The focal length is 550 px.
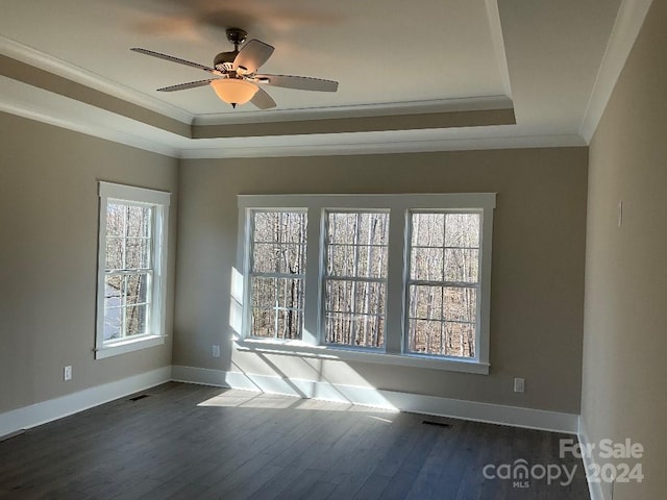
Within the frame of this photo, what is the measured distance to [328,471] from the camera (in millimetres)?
3803

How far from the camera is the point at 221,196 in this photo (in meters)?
5.95

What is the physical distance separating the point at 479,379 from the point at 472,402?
223mm

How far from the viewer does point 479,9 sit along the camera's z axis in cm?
280

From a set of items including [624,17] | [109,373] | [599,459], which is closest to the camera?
[624,17]

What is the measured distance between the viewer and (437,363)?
5.07 m

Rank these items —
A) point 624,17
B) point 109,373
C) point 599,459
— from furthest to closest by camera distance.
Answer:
point 109,373 > point 599,459 > point 624,17

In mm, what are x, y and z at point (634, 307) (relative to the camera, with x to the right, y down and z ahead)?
(1234, 237, 2258)

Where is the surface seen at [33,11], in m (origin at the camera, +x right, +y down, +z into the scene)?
(-1.63, -1.30, 3.00)

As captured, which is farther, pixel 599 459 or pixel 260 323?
pixel 260 323

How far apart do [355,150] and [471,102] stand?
1330 millimetres

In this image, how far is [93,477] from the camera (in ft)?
11.8

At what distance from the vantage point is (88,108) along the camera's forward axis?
4.26 metres

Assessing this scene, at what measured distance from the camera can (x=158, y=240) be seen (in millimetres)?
5859

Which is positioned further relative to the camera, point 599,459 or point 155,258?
point 155,258

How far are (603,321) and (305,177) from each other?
127 inches

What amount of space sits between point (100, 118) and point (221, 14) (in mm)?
2083

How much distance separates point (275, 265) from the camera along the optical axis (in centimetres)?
586

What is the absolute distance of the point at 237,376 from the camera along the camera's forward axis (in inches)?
231

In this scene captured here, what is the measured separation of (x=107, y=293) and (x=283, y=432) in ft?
7.22

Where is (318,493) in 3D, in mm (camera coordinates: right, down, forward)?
(-95, 1528, 3453)

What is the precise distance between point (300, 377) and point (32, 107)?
341 cm

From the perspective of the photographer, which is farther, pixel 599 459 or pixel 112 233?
pixel 112 233
